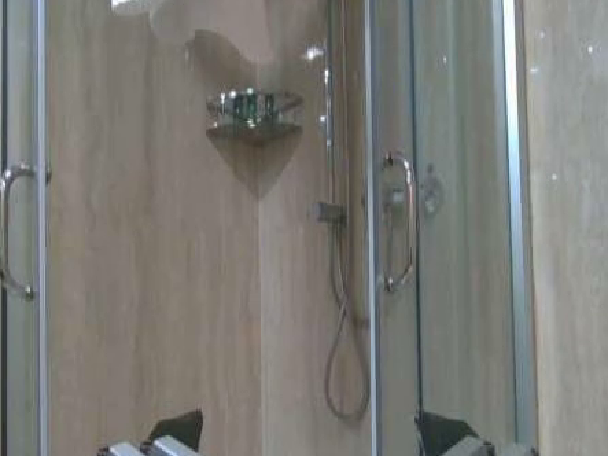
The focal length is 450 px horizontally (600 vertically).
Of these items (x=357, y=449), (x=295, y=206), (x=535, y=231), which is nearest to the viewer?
(x=535, y=231)

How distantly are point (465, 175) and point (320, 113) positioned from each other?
0.50 meters

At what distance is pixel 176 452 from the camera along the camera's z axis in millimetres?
143

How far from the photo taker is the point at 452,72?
3.481ft

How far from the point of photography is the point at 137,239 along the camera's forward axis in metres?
1.27

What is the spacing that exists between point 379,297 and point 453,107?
0.55 metres

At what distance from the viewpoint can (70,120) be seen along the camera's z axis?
116.1 cm

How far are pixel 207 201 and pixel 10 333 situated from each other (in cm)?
79.5

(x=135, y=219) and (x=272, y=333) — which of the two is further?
(x=272, y=333)

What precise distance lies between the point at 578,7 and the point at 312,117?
0.72m

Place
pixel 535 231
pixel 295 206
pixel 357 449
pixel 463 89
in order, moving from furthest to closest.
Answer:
pixel 295 206 → pixel 357 449 → pixel 463 89 → pixel 535 231

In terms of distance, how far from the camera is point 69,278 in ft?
3.68

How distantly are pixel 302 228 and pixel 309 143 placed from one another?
201 millimetres

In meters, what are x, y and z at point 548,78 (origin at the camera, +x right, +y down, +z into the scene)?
(0.493, -0.224, 0.944)

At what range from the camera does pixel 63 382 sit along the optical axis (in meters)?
1.09

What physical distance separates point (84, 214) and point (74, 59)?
30.8 centimetres

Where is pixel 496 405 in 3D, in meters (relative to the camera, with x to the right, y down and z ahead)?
(0.415, 0.289, 0.962)

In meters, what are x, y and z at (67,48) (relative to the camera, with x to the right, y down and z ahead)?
(-0.618, -0.350, 1.171)

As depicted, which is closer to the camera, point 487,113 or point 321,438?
point 487,113

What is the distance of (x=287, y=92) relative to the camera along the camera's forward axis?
1.46 m

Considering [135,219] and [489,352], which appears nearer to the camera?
[489,352]

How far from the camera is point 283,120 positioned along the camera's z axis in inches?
57.25

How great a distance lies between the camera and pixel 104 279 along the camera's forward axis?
1189 millimetres
